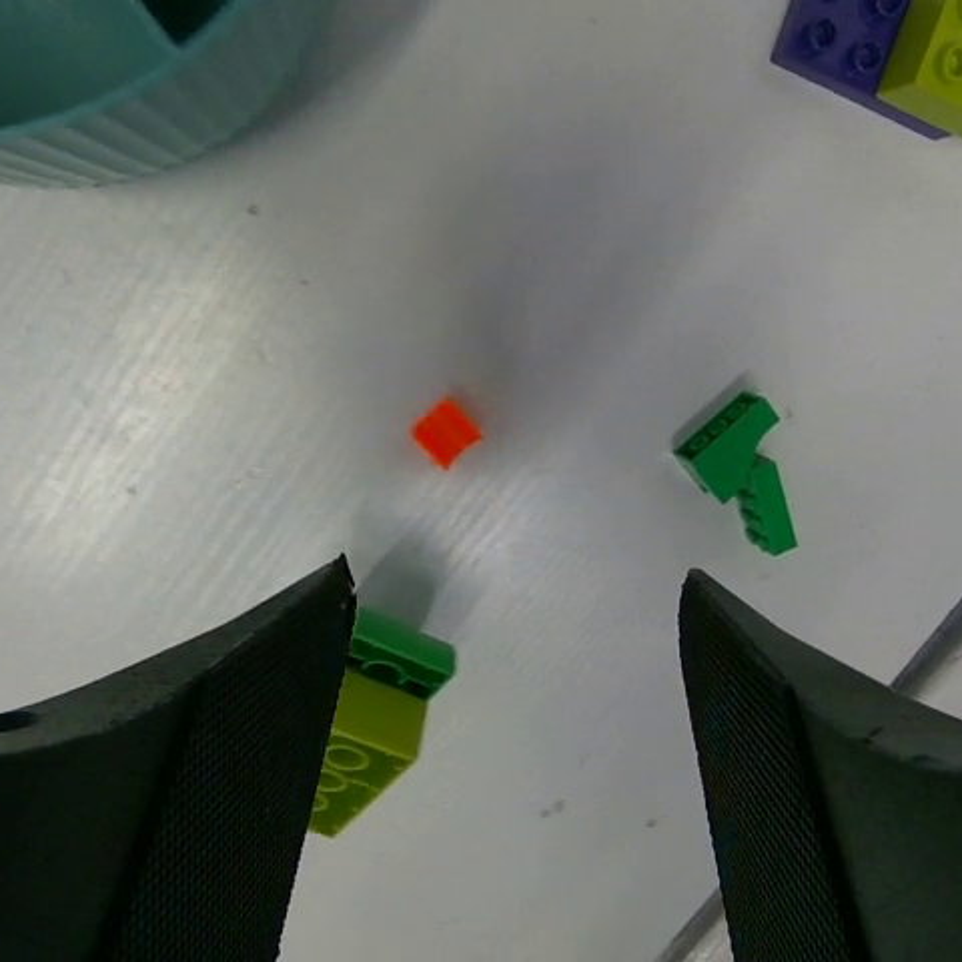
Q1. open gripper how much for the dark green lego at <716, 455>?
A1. approximately 0.7 inches

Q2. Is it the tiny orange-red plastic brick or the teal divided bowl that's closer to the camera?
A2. the teal divided bowl

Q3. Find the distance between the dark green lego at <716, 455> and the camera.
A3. approximately 9.8 inches

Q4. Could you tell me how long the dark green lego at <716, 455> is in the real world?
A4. approximately 1.3 inches

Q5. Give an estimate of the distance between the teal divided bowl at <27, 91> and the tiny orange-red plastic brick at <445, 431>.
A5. approximately 5.2 inches

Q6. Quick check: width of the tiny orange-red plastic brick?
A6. approximately 0.6 inches

